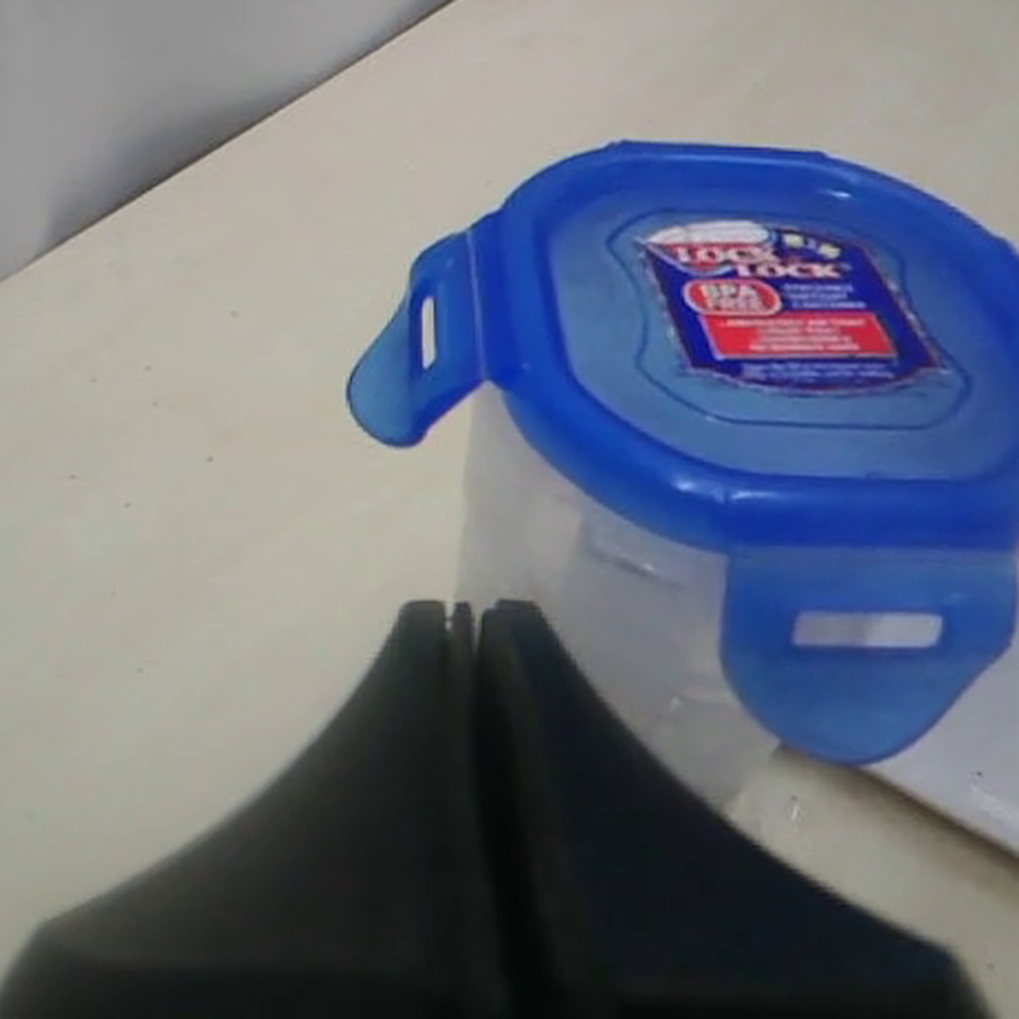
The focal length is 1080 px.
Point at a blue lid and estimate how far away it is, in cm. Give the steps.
Location: (775, 353)
Endpoints: (524, 187), (1014, 550)
Span in pixels = sqrt((1014 - 524)^2 + (550 - 187)^2) = 610 px
Physical span ≈ 8.7 cm
Distance = focal length * physical span / span in pixels = 1080 * 8.7 / 610 = 15.4 cm
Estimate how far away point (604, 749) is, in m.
0.086
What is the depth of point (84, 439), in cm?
35.0
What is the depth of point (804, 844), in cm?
28.3
